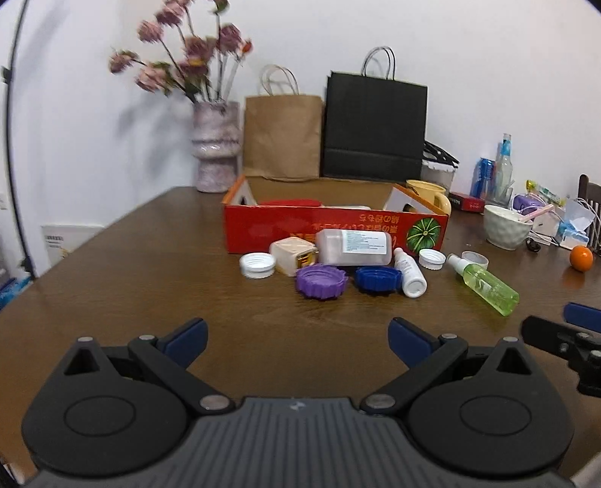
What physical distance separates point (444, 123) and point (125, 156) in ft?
3.33

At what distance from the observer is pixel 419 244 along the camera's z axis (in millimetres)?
401

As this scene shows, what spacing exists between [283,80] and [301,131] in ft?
0.57

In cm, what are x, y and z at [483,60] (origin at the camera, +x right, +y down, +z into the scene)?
(57.5, -58.3, 60.6)

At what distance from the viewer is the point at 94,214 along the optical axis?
0.85m

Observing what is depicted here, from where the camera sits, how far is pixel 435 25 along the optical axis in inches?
22.91

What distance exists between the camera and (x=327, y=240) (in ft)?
1.05

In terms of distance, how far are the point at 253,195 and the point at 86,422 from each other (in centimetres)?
56.4

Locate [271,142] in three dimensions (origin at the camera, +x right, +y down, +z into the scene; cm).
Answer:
(-7.6, -26.4, 70.1)

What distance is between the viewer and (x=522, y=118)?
2.180 feet

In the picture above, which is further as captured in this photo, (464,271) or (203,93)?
(203,93)

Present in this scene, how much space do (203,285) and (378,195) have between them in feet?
1.41

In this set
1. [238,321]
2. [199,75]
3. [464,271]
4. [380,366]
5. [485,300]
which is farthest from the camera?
[199,75]

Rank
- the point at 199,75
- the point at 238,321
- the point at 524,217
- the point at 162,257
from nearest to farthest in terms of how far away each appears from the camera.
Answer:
the point at 238,321, the point at 162,257, the point at 524,217, the point at 199,75

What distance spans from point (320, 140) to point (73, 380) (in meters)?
0.71

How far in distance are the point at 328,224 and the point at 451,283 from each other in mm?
189

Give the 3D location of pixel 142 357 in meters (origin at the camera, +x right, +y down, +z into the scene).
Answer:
(-0.050, 0.036, 0.075)

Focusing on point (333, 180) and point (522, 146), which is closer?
point (333, 180)

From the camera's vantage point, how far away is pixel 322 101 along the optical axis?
661 millimetres

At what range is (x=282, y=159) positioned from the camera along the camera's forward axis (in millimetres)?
705

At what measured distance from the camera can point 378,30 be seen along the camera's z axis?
61.1 cm

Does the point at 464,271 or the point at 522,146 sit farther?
the point at 522,146

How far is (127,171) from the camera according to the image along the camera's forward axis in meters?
0.79
